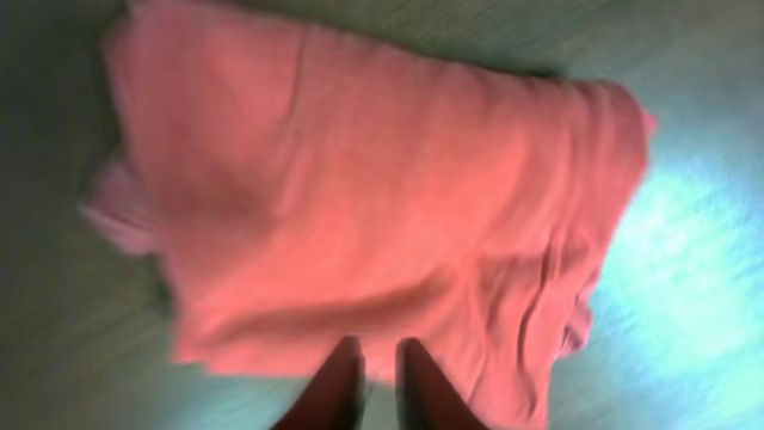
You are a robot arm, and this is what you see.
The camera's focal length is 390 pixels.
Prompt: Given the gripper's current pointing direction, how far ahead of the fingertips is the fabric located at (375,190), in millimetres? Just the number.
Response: 71

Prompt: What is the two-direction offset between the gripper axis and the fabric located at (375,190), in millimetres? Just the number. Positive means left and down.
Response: [+2, -16]

